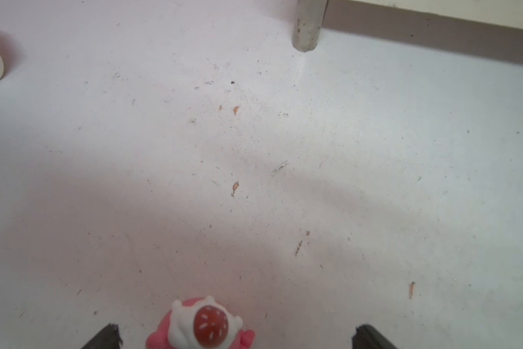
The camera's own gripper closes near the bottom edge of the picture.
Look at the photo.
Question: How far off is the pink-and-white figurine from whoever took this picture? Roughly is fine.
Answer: 10 centimeters

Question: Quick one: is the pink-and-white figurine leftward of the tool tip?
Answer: Yes

